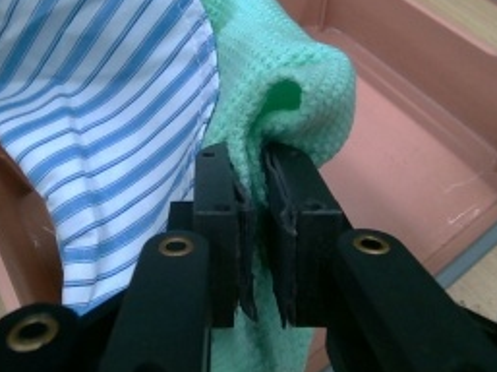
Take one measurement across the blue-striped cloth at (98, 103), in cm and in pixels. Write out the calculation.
Physical size ≈ 6.4 cm
Edges: (13, 155), (214, 35)
Size in the image = √((214 − 13)² + (155 − 35)²) = 234 px
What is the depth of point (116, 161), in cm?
11.4
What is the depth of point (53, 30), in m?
0.120
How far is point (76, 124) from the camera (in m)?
0.123
